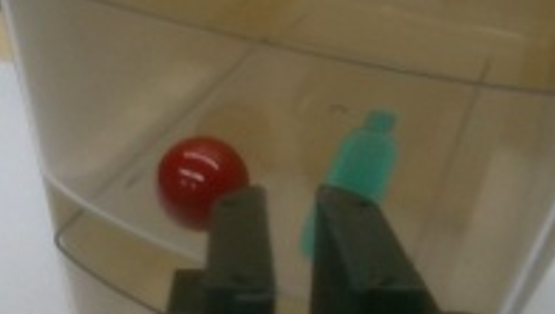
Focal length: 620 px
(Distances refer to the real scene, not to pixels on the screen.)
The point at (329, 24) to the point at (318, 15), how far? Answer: The distance is about 0.6cm.
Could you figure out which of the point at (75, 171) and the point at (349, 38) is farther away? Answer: The point at (349, 38) is more distant.
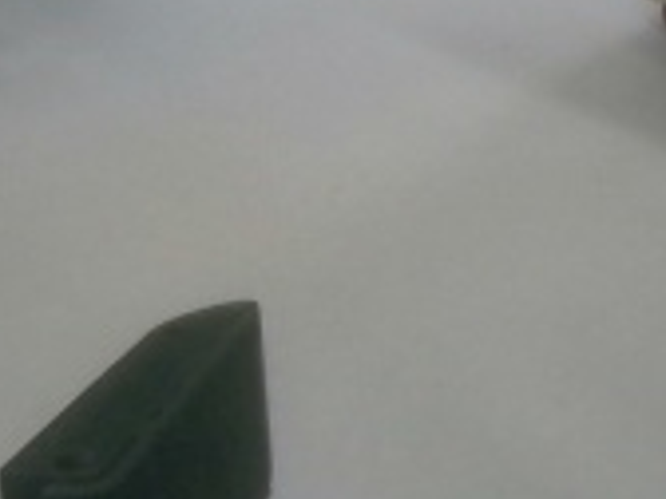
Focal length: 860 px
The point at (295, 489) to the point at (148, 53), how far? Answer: The distance is about 22.6cm.
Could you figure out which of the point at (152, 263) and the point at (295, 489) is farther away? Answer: The point at (152, 263) is more distant.
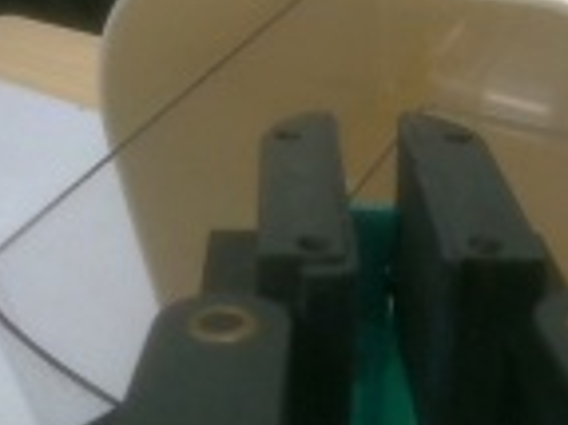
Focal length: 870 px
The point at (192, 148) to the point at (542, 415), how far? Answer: The distance is about 14.3cm.
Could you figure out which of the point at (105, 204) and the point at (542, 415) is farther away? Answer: The point at (105, 204) is more distant.
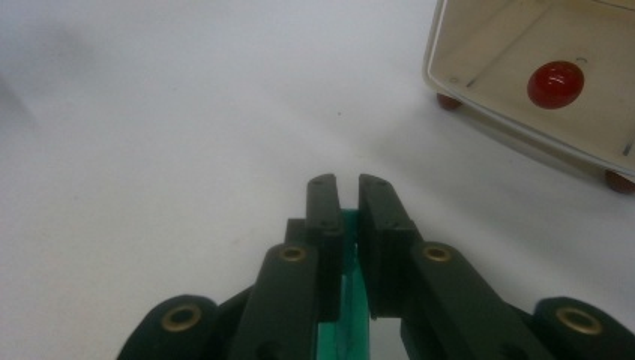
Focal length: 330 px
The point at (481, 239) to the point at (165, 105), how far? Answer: The distance is about 20.2cm.
